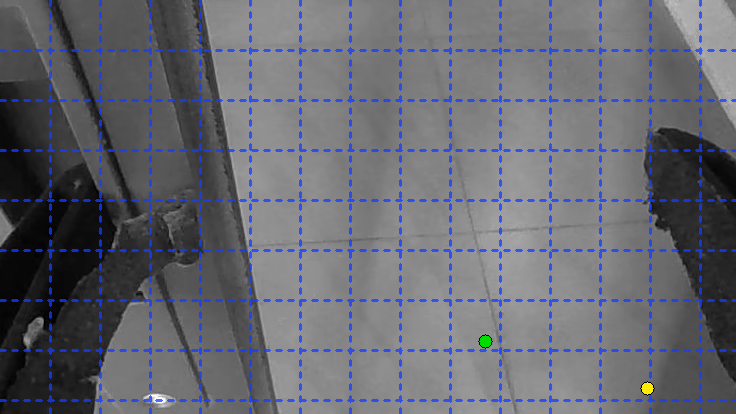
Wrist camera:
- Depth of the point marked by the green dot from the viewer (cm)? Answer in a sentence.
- The range from the camera to the point marked by the green dot is 104.4 cm.
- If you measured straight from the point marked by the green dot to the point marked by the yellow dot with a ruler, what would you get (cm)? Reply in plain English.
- Straight-line distance, the point marked by the green dot to the point marked by the yellow dot: 23.8 cm.
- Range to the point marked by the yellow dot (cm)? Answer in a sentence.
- The camera is separated from the point marked by the yellow dot by 101.6 cm.
